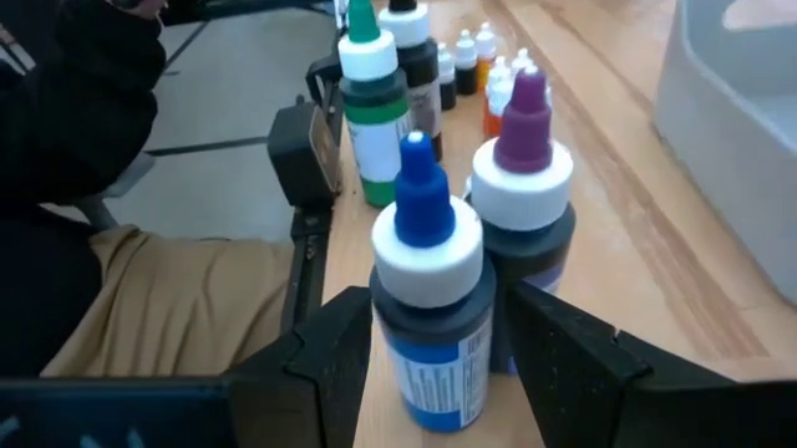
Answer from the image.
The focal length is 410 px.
Should the photographer's focus distance for the white cap @ <466, 45> be set farther or nearer compared with that for the bottle @ <432, 274>? farther
A shout from the camera bounces off each object. Which of the bottle @ <432, 274> or the white cap @ <466, 45> sends its echo back quicker? the bottle
